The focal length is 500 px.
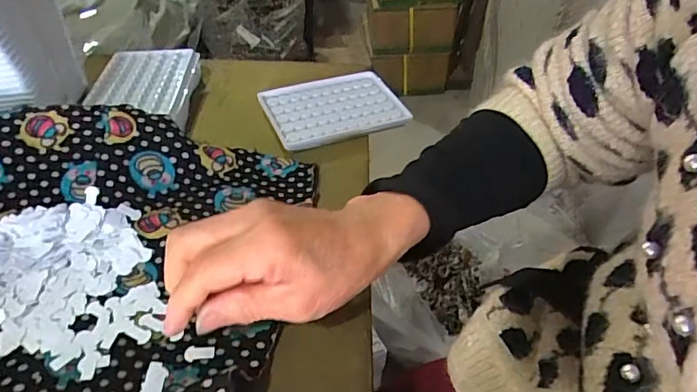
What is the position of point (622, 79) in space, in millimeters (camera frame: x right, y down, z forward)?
(159, -68, 296)

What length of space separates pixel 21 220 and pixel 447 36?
5.516ft

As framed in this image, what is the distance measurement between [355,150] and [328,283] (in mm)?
215

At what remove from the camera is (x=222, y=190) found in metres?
0.39

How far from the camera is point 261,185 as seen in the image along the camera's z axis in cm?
41.2

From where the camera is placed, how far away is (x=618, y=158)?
0.34 m

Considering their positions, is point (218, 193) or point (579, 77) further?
point (218, 193)

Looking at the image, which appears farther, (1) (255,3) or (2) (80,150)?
(1) (255,3)

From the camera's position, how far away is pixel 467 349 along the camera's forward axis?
0.41 meters

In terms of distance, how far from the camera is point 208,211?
38.2 centimetres

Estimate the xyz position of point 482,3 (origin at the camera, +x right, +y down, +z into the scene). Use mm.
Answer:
(504, -732, 1891)

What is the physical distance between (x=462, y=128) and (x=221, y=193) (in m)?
0.19

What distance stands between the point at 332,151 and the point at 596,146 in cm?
21.9

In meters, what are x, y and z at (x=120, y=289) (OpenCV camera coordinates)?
(-0.152, 0.062, 0.334)

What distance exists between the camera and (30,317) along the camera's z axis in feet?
1.03

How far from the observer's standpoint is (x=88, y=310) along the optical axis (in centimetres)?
32.2

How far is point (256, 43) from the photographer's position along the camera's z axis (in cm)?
156.2

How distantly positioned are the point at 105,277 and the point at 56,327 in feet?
0.14

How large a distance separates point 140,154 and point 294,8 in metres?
1.31

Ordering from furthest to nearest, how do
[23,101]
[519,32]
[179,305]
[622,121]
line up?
[519,32] > [23,101] > [622,121] > [179,305]

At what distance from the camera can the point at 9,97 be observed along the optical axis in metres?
0.40

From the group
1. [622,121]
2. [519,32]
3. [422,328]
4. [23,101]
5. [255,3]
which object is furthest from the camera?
[255,3]

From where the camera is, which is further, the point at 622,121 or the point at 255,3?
the point at 255,3
